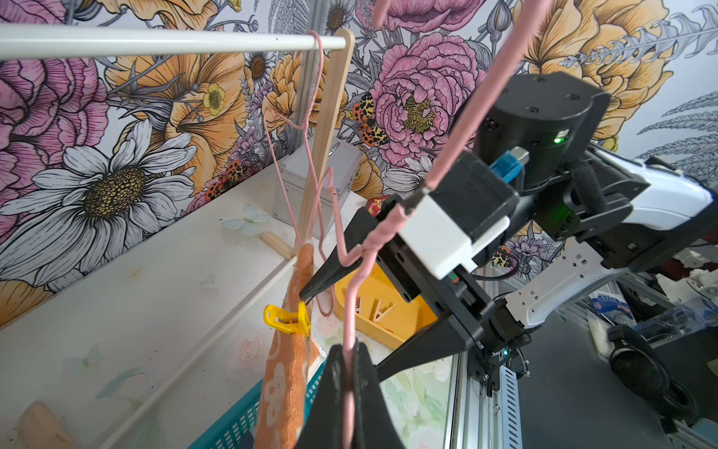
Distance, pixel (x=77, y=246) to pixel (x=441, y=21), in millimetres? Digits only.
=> 879
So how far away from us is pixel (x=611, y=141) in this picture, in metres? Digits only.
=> 0.589
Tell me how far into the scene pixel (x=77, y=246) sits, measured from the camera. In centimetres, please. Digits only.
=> 44.8
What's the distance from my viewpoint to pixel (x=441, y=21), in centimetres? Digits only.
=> 61.2
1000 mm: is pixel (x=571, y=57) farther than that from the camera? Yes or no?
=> no
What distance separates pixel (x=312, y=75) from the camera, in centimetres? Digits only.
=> 79.9
